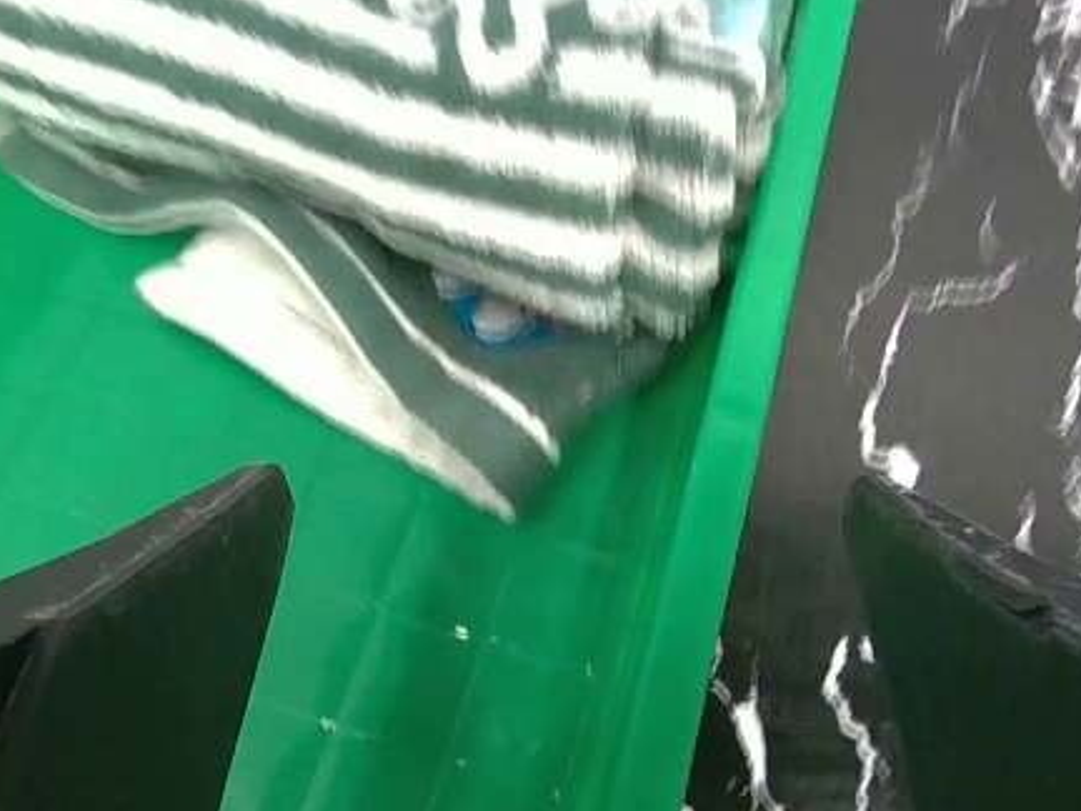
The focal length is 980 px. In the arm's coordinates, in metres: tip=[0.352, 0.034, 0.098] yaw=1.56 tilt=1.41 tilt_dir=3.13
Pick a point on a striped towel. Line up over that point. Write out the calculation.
Striped towel: pixel (529, 111)
Where the gripper would land: (565, 658)
Gap right in the image ≈ -0.009 m
Gap up in the image ≈ 0.085 m
Image right, in the arm's axes = (cos(yaw), sin(yaw)) = (cos(1.56), sin(1.56)) = (0.011, 1.000)
Image up, in the arm's axes = (-sin(yaw), cos(yaw)) = (-1.000, 0.011)
Move = gap right · image right + gap up · image up = -0.009 · (0.011, 1.000) + 0.085 · (-1.000, 0.011) = (-0.085, -0.008) m
Goal = tip + move = (0.352, 0.034) + (-0.085, -0.008) = (0.267, 0.026) m
Distance to move = √((-0.085)² + (-0.008)²) = 0.085 m
Lined up before moving (within 0.02 m)? 0.085 ≥ 0.02, so no
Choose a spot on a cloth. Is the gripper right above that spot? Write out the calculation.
Cloth: pixel (344, 324)
Where the gripper would land: (565, 658)
Gap right in the image ≈ -0.051 m
Gap up in the image ≈ 0.063 m
Image right, in the arm's axes = (cos(yaw), sin(yaw)) = (cos(1.56), sin(1.56)) = (0.011, 1.000)
Image up, in the arm's axes = (-sin(yaw), cos(yaw)) = (-1.000, 0.011)
Move = gap right · image right + gap up · image up = -0.051 · (0.011, 1.000) + 0.063 · (-1.000, 0.011) = (-0.064, -0.050) m
Goal = tip + move = (0.352, 0.034) + (-0.064, -0.050) = (0.288, -0.016) m
Distance to move = √((-0.064)² + (-0.050)²) = 0.081 m
Lined up (within 0.02 m)? 0.081 ≥ 0.02, so no
